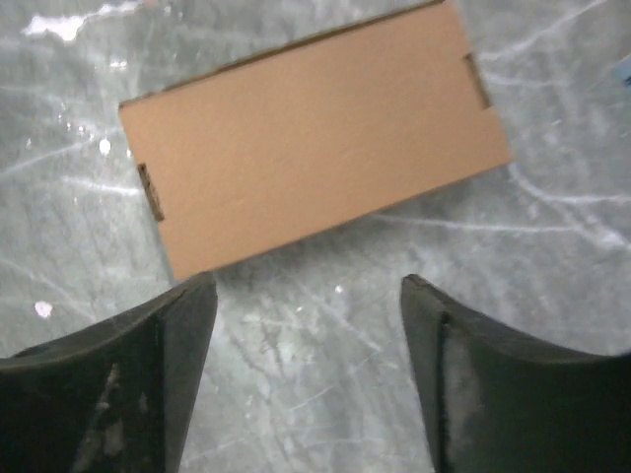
1. Would you say the point at <188, 445> sits under 30 cm away from the camera?
A) Yes
B) No
A)
2. Tell me how much more distant the point at <427, 92> is than the point at <466, 323>.
A) 10.8 cm
B) 6.0 cm
A)
3. If you stretched a string from the point at <510, 269> straight to the point at <397, 41>, how long would it be?
A) 7.5 cm
B) 67.1 cm
C) 32.3 cm
D) 15.6 cm
D)
4. How far is the point at <188, 445> to the point at <113, 248>?
A) 13.0 cm
B) 25.8 cm
A)
